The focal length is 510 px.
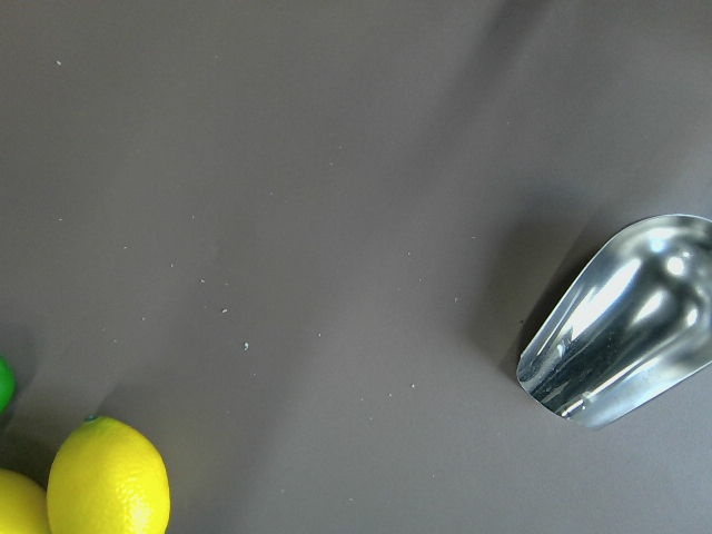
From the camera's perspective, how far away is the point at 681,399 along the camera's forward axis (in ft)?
1.12

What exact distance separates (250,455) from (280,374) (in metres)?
0.06

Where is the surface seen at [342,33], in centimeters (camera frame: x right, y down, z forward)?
(-1.0, -15.0, 33.4)

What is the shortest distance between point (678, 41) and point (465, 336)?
23.7cm

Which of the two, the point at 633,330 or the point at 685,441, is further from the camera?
the point at 685,441

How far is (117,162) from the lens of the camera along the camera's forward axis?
0.34 m

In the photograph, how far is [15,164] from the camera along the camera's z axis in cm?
33.8

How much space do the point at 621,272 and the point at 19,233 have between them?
0.39m

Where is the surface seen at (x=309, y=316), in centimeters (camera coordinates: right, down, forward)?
(-3.1, 3.4, 34.0)

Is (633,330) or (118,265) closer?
(633,330)

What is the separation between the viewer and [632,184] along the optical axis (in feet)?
1.10

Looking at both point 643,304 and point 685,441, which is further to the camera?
point 685,441

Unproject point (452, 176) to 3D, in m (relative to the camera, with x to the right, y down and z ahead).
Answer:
(0.062, -0.058, 0.336)

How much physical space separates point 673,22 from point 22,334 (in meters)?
0.47

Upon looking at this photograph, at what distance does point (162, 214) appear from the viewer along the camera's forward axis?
33.8 cm

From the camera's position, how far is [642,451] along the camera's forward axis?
342 millimetres

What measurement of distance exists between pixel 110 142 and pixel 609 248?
0.32 m

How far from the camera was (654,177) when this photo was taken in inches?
13.22

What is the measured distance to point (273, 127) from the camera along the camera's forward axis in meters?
0.34

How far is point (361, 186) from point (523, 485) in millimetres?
227

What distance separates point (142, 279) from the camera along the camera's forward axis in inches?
13.39
